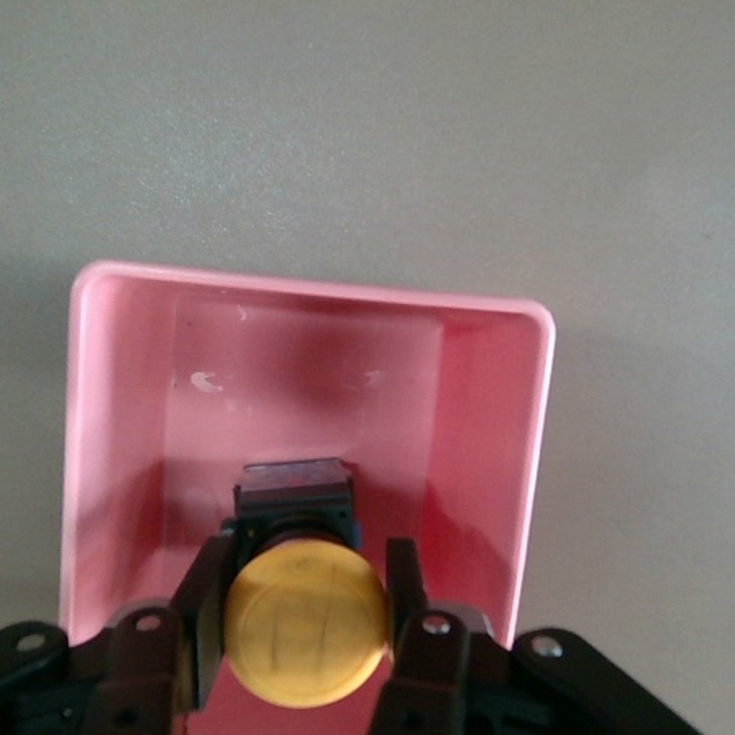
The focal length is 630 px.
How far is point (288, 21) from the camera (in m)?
0.20
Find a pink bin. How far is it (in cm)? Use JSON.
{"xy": [208, 373], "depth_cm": 20.7}
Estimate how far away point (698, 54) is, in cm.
21.1
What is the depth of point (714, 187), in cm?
21.8
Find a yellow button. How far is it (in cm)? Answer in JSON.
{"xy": [306, 608], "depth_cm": 13.8}
